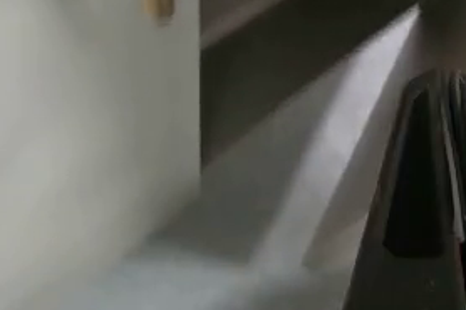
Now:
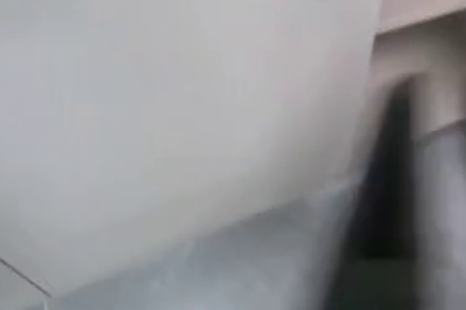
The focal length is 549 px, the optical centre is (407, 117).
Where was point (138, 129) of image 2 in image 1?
out of view
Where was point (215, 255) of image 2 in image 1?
out of view
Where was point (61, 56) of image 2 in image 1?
out of view
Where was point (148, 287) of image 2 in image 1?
out of view
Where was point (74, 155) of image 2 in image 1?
out of view
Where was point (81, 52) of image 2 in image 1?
out of view
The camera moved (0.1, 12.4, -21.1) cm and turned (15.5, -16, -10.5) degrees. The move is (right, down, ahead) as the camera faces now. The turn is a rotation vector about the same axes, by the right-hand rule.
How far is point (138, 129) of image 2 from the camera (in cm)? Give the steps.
Match in image 1: out of view, so can't triangulate
Depth by eye ~ 45.3 cm
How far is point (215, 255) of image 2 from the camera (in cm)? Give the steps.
Match in image 1: out of view, so can't triangulate
Depth by eye ~ 78.8 cm
